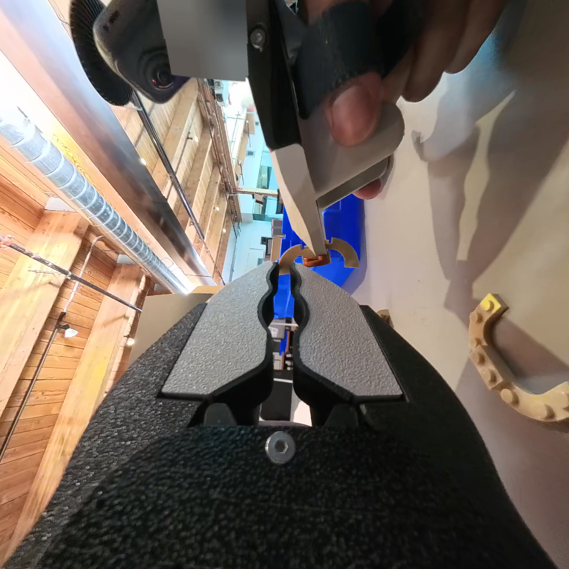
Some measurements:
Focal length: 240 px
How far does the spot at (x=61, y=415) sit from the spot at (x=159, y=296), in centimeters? Taking depth into account, the spot at (x=159, y=296) and the spot at (x=61, y=415) are 348.0 cm apart.
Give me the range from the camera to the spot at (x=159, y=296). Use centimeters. The estimated depth of the spot at (x=159, y=296) from the camera is 78.6 cm.
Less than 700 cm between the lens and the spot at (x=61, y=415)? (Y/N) Y
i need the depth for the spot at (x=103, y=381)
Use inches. Measured from the camera, the spot at (x=103, y=381) is 122.1 in away.
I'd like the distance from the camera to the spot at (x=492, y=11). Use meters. In camera coordinates, the spot at (x=492, y=11) has a depth of 0.101 m.
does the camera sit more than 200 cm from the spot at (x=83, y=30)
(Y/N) N
